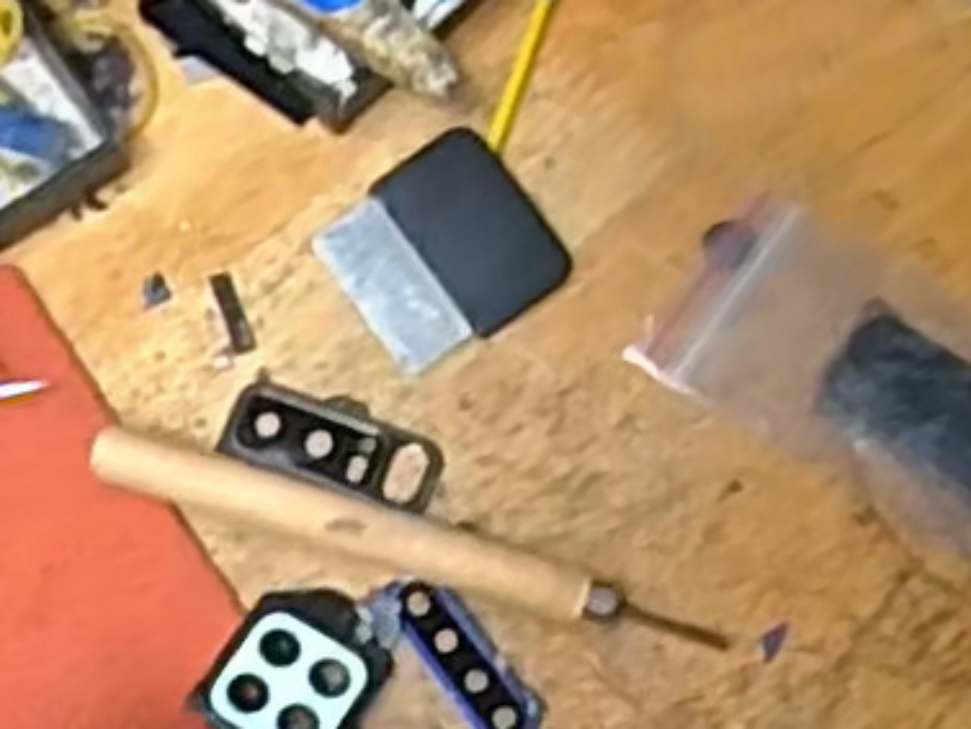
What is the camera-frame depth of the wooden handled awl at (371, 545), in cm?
33.3
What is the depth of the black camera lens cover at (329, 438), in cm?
34.4
